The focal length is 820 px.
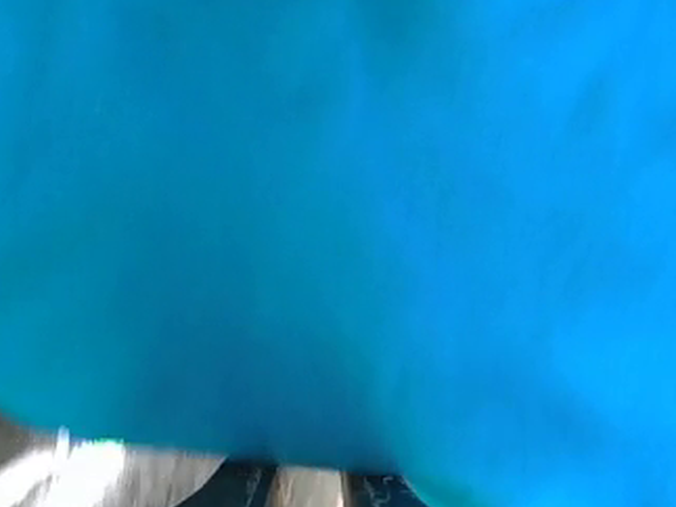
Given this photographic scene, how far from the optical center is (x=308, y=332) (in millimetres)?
133

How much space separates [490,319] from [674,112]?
0.154 feet

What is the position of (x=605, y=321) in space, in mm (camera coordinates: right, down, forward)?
(47, 12, 145)

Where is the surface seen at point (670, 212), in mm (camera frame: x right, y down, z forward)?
(58, -7, 145)

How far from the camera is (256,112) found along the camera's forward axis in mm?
125

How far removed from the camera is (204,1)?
0.395 ft

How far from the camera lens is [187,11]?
0.120m

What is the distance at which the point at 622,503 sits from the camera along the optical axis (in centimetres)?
15.3

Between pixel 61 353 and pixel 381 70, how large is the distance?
6.7 centimetres

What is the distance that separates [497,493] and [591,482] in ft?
0.062

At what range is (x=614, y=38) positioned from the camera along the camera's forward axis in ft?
0.448

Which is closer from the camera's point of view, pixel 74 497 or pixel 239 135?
pixel 239 135

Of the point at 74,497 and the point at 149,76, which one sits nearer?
the point at 149,76

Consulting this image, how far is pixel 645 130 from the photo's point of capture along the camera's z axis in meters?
0.142

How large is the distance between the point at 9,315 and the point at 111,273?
0.017m

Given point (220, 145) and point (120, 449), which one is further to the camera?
point (120, 449)

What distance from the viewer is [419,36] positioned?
0.421 feet

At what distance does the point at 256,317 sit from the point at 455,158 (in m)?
0.041

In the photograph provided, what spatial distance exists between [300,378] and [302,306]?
1.2 cm

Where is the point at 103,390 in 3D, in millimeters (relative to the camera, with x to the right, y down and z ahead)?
(-39, 23, 132)

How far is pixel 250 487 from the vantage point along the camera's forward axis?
0.110 m
